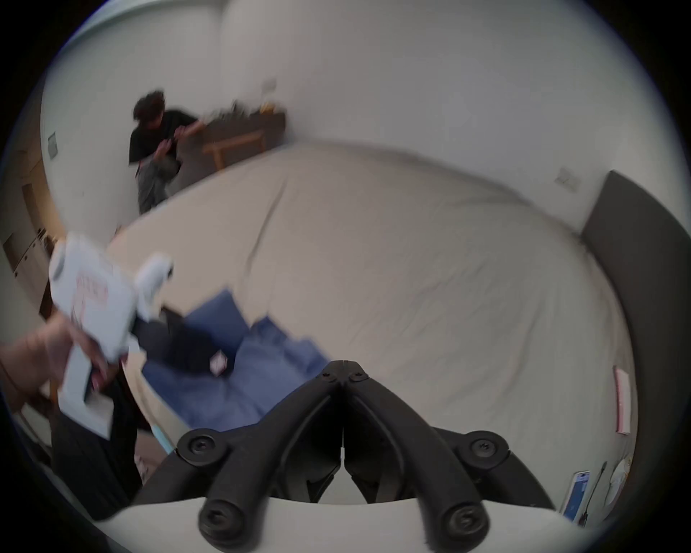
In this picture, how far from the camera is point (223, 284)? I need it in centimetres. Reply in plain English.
The distance between the camera and point (223, 284) comes out to 34.8 centimetres.

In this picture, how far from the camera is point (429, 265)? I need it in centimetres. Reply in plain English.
The distance between the camera and point (429, 265) comes out to 39.6 centimetres.

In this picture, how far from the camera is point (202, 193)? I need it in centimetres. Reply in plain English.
The distance between the camera and point (202, 193) comes out to 66.2 centimetres.

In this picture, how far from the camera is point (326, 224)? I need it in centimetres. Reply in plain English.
The distance between the camera and point (326, 224) comes out to 48.2 centimetres.

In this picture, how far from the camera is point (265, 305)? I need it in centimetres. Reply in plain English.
The distance between the camera and point (265, 305) comes out to 32.2 centimetres.

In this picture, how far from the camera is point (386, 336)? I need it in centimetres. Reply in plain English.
The distance between the camera and point (386, 336) comes out to 29.1 centimetres.

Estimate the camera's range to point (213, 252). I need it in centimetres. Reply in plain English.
Looking through the camera, point (213, 252) is about 41.1 centimetres away.

